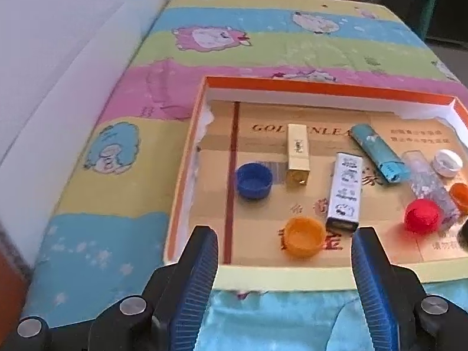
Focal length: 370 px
After turning the image 90 degrees counterclockwise, is the red cap at (423, 217) below or above the blue cap at (252, 177)? above
With the camera turned upside down around its lens axis, which side of the red cap at (423, 217) would the blue cap at (252, 177) be on, right or left? right
